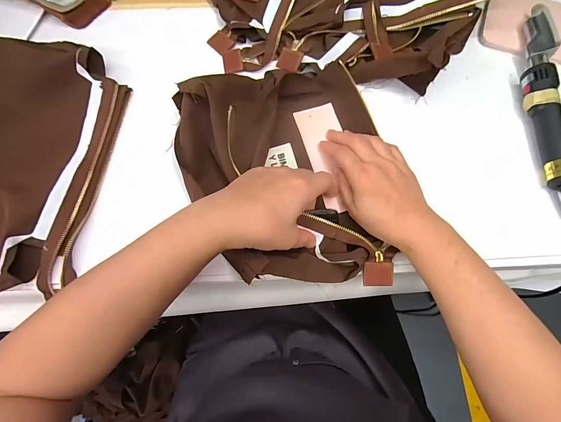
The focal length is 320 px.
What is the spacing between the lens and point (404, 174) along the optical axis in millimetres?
347

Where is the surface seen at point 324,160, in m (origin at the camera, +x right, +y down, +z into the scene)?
(0.055, -0.062, 0.389)

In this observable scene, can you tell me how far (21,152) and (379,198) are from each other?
42.2 centimetres

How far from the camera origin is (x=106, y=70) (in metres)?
0.45

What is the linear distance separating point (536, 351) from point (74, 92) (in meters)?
0.57

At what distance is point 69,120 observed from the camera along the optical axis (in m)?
0.42

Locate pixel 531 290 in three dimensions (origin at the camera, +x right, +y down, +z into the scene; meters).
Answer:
(0.398, 0.126, 0.480)

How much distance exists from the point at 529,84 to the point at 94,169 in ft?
1.81

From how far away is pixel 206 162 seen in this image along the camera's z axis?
0.38m

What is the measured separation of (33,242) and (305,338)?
0.37m

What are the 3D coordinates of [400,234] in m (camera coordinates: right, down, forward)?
(0.122, 0.024, 0.315)

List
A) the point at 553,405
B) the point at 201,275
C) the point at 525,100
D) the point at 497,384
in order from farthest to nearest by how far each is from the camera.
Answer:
the point at 525,100 → the point at 201,275 → the point at 497,384 → the point at 553,405

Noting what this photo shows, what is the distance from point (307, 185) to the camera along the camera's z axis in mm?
303

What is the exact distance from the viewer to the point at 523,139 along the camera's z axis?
15.56 inches

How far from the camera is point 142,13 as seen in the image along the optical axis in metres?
0.50

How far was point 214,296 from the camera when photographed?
0.40m

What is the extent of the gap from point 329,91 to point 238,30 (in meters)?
0.16

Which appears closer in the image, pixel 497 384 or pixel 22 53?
pixel 497 384

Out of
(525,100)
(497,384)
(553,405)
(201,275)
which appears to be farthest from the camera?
(525,100)

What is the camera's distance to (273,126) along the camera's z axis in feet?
1.33

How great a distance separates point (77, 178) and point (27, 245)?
0.09 m

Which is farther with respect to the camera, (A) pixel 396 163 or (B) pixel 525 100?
(B) pixel 525 100

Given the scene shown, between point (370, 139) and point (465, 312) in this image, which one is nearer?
point (465, 312)
